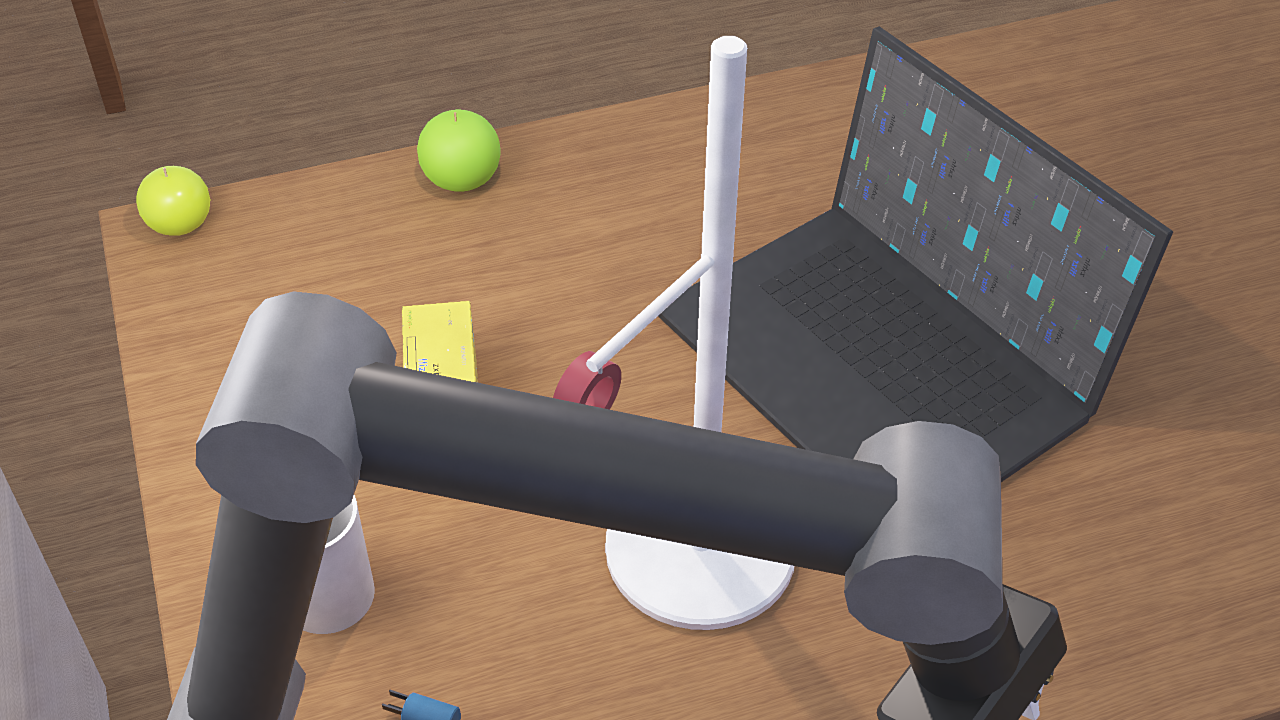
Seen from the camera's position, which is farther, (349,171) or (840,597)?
(349,171)

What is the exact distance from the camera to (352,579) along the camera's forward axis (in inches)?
48.70

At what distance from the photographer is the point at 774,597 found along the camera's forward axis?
128.0cm

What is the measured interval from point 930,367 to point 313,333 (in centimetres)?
78.7

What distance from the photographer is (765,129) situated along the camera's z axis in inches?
66.62

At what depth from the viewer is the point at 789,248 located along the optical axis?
1.552 m

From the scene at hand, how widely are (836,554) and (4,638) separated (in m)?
1.137

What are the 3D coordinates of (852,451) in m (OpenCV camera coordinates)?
(0.186, 0.080, 1.381)

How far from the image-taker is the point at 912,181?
148.2 cm

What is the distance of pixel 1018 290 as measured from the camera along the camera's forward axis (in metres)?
1.423

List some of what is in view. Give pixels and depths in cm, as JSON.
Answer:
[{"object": "laptop", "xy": [939, 280], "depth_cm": 150.3}]

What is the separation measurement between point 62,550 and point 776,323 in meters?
1.356

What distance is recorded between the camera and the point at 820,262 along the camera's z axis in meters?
1.538

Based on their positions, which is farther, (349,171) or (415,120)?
(415,120)

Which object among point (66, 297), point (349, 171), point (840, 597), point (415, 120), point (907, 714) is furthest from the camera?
point (415, 120)

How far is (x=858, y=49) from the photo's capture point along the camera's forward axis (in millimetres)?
3183

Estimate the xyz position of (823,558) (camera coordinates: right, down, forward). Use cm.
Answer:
(9.4, 10.2, 81.0)

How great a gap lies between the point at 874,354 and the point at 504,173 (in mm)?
445
